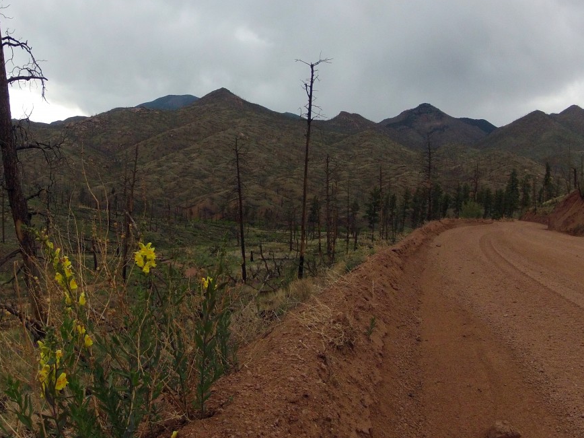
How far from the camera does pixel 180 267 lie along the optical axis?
11.1 ft

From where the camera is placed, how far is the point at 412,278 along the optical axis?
9.59m

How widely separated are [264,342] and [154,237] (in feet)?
138

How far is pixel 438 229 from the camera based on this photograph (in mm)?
23661

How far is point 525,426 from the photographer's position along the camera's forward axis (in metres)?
3.41

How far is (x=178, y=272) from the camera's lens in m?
3.13

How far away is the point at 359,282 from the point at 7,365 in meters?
6.09

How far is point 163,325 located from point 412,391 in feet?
8.91

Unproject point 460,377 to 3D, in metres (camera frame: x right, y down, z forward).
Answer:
(1.84, 1.72, 4.44)

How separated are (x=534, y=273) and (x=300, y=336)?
6.46 meters

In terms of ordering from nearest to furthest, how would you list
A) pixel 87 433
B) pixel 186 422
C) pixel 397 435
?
1. pixel 87 433
2. pixel 186 422
3. pixel 397 435

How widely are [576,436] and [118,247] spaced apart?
12.4 ft

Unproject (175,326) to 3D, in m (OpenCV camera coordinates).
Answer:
(-0.87, 0.80, 3.07)

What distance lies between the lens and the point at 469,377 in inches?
173

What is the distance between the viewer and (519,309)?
618 centimetres

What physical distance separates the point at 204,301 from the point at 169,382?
64 centimetres

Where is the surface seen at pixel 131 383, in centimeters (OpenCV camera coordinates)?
(-93, 95, 239)

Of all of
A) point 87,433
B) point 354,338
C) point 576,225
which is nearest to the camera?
point 87,433

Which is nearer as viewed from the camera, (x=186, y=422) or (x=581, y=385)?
(x=186, y=422)

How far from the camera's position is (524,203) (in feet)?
223

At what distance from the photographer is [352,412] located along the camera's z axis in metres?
3.58

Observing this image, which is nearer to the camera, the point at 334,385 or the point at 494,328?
the point at 334,385

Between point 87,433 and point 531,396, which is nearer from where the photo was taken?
point 87,433
